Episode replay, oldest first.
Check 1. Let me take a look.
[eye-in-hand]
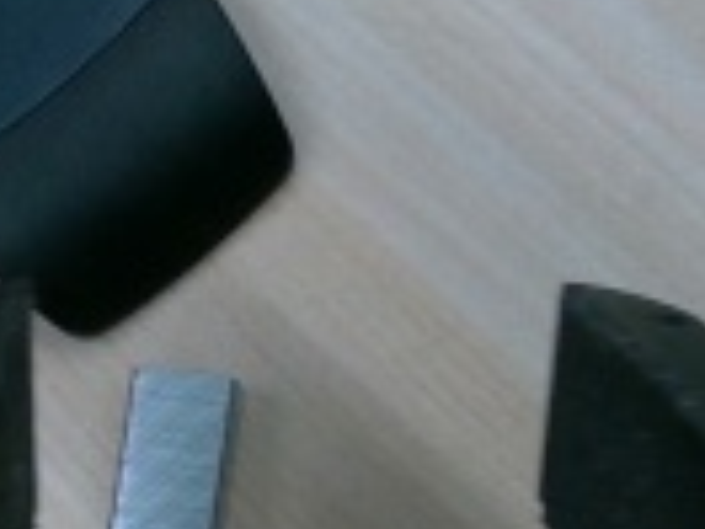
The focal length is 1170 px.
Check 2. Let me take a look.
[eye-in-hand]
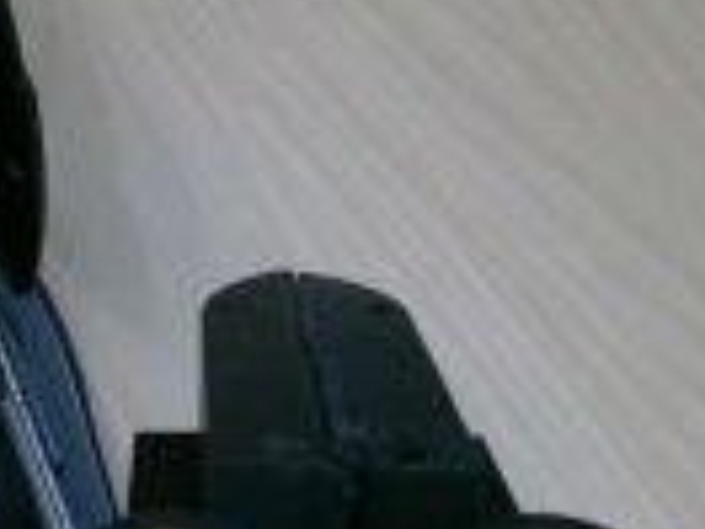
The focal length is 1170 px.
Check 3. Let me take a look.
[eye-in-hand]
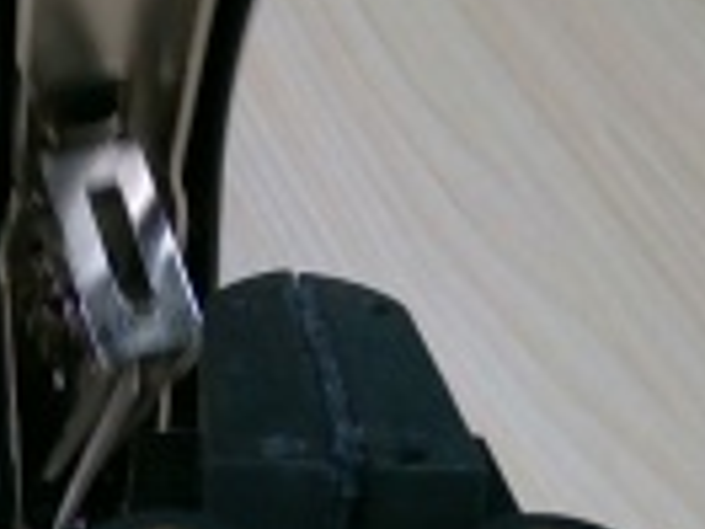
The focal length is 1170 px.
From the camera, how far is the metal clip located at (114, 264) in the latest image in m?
I'd say 0.096 meters.
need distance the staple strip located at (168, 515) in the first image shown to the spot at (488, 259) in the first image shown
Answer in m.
Around 0.052 meters, point to point.
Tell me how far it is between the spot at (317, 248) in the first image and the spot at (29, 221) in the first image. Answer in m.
Just about 0.037 meters.
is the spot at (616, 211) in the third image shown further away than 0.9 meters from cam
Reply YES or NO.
NO
